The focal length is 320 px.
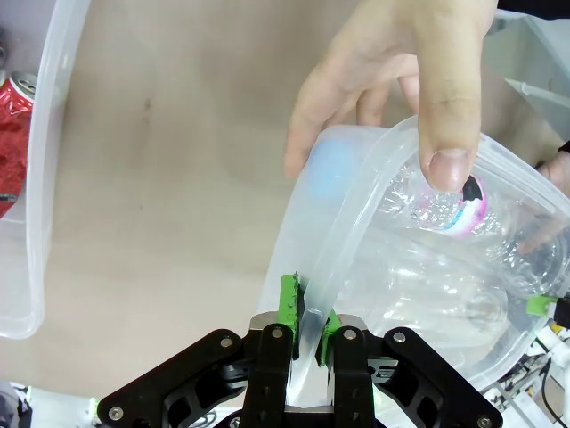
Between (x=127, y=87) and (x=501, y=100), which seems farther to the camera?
(x=501, y=100)

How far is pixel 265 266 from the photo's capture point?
346 millimetres

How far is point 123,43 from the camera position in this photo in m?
0.21

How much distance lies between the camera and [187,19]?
0.704 feet

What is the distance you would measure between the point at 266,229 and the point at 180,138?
0.12 metres

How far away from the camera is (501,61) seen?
13.33 inches

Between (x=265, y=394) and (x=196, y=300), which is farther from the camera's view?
(x=196, y=300)

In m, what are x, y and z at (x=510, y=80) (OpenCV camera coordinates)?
(0.301, -0.184, 0.328)

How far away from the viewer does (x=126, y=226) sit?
11.01 inches

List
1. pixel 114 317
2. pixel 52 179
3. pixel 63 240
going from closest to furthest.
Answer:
pixel 52 179 < pixel 63 240 < pixel 114 317

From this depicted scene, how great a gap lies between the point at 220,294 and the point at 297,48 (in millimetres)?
262

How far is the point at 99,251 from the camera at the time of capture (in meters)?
0.28

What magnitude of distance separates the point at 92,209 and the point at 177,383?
0.773 ft

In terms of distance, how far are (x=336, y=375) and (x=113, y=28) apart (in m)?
0.27

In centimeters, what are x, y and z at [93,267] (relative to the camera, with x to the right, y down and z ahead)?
(-19.6, 4.9, 28.7)

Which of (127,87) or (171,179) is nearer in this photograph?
(127,87)

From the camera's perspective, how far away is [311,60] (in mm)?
259

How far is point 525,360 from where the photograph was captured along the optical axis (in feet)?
4.56

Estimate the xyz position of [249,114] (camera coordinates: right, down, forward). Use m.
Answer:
(-0.030, -0.090, 0.268)

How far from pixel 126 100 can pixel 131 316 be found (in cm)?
23.3

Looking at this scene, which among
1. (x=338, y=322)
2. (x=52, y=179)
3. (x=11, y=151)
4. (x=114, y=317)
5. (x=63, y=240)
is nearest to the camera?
(x=338, y=322)

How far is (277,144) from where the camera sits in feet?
0.94

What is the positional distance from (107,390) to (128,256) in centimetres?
24.9
